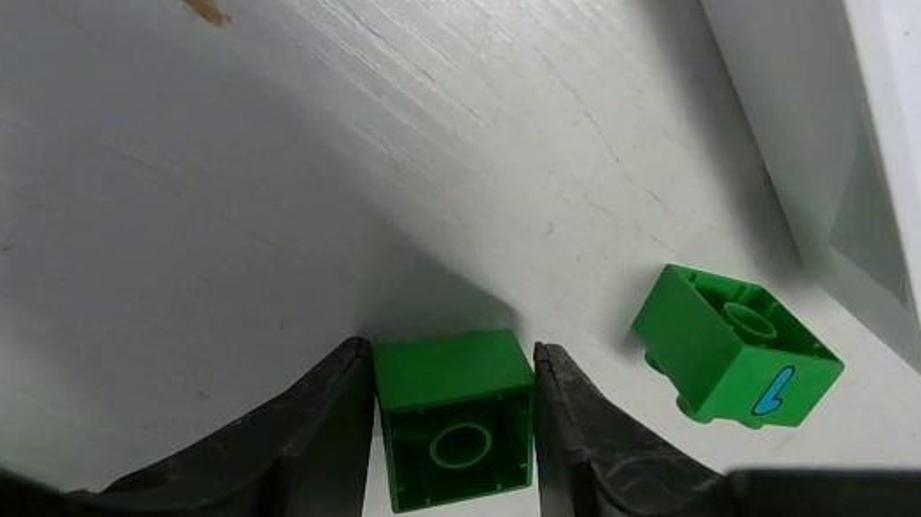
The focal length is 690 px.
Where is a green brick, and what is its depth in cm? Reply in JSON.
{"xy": [740, 357], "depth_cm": 13.7}
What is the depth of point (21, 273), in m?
0.120
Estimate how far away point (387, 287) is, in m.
0.143
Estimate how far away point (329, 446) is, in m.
0.104
